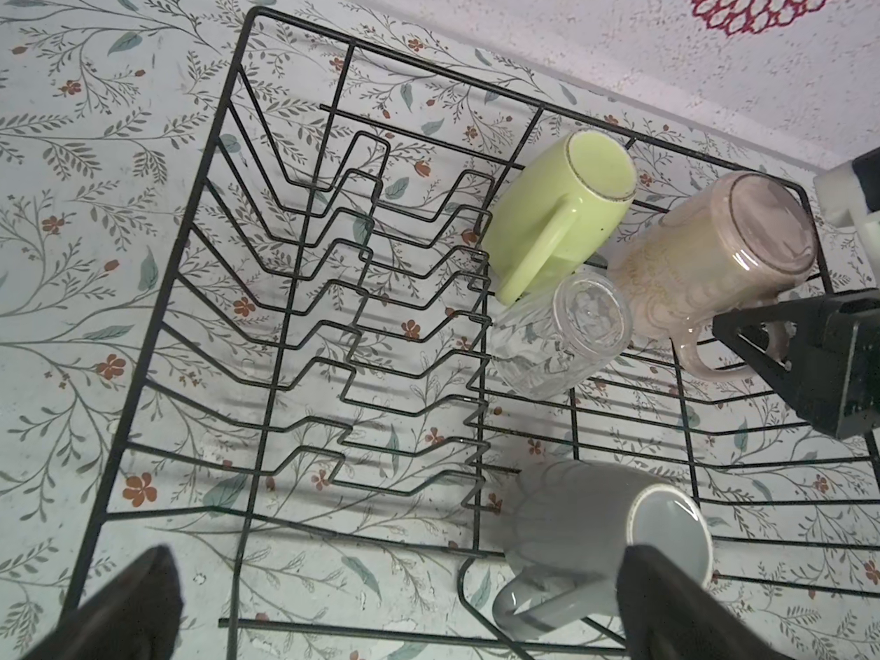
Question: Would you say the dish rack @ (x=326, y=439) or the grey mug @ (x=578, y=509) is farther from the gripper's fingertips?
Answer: dish rack

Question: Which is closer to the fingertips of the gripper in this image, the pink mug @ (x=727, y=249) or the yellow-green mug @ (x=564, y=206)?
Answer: yellow-green mug

